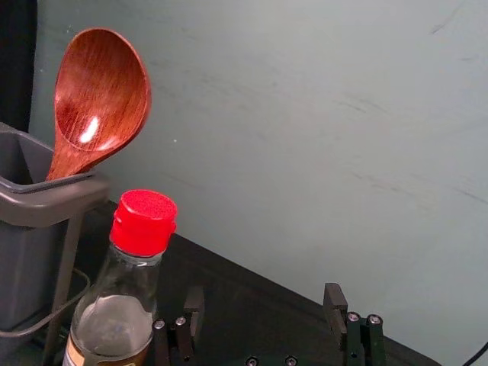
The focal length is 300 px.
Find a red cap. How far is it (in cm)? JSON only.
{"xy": [145, 224], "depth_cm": 13.6}
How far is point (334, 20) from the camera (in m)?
0.573
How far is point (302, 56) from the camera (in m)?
0.603
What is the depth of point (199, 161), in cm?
71.6
